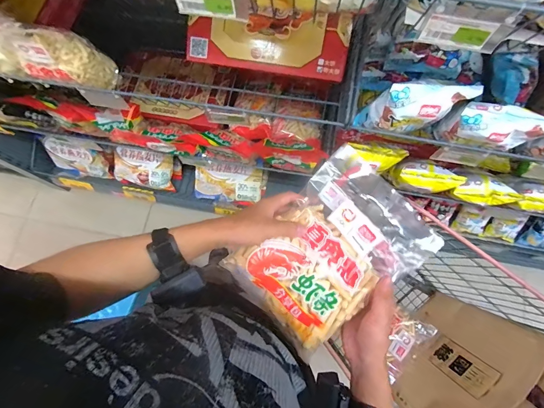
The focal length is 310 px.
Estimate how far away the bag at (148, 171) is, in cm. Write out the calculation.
Edge pixels: (114, 163), (172, 174)
Real size: about 25.4 cm
Apparent size = sqrt((172 - 114)^2 + (174 - 163)^2) = 59 px
Depth = focal length * real size / apparent size = 310 * 25.4 / 59 = 133.5 cm
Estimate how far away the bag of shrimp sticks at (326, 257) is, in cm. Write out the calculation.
Edge pixels: (264, 311), (395, 189)
Real size: about 25.6 cm
Apparent size = sqrt((395 - 264)^2 + (311 - 189)^2) = 179 px
Depth = focal length * real size / apparent size = 310 * 25.6 / 179 = 44.3 cm
